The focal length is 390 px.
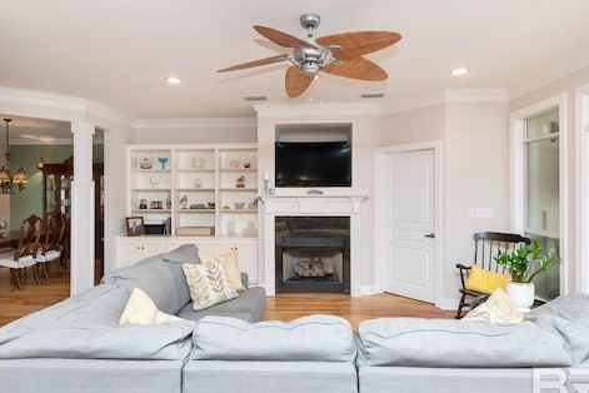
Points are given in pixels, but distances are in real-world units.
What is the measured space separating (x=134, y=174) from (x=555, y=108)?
5.53 metres

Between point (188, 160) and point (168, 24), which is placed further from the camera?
point (188, 160)

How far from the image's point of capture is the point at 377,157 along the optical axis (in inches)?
209

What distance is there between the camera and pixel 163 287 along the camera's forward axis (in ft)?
9.53

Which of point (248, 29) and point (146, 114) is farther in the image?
point (146, 114)

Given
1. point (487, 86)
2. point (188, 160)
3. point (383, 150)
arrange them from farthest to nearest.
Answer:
point (188, 160), point (383, 150), point (487, 86)

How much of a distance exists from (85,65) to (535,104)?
4401mm

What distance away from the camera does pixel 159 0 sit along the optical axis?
2442mm

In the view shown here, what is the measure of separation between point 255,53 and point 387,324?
254 centimetres

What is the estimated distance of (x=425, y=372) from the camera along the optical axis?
1.47 metres

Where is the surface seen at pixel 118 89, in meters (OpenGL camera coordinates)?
(-1.99, 1.20, -4.43)

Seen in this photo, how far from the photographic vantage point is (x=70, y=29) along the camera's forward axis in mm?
2853

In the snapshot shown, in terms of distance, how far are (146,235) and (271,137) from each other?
2.41 m

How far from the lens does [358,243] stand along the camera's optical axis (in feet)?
17.2

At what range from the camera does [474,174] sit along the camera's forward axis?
4.60m

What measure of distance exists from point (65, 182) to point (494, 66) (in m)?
7.67

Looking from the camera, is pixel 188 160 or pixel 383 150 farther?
pixel 188 160

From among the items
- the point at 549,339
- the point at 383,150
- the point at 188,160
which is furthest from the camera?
the point at 188,160

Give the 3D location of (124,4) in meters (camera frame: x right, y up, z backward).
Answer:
(-1.08, 1.21, -2.50)

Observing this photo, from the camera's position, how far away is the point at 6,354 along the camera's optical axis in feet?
4.95

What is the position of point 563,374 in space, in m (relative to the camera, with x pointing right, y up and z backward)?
(0.99, -0.66, -1.45)

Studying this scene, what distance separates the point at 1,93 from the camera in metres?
4.32

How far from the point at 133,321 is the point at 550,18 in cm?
325
